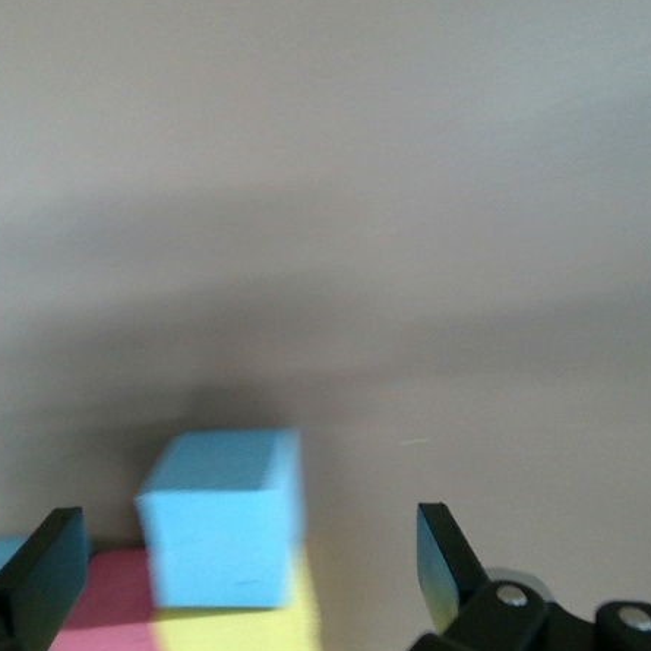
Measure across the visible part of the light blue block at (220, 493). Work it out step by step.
Actual span ≈ 8.2 cm
Endpoints: (220, 430), (220, 606)
Span in the image = 606 − 430 = 176 px
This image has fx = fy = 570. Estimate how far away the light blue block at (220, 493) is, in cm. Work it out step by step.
Distance = focal length × actual span ÷ span in the image = 570 × 8.2 ÷ 176 = 26.6 cm
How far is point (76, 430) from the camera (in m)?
0.31
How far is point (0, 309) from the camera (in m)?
0.30
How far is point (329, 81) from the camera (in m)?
0.25
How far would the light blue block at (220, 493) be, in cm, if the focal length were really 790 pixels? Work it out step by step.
Distance = focal length × actual span ÷ span in the image = 790 × 8.2 ÷ 176 = 36.8 cm
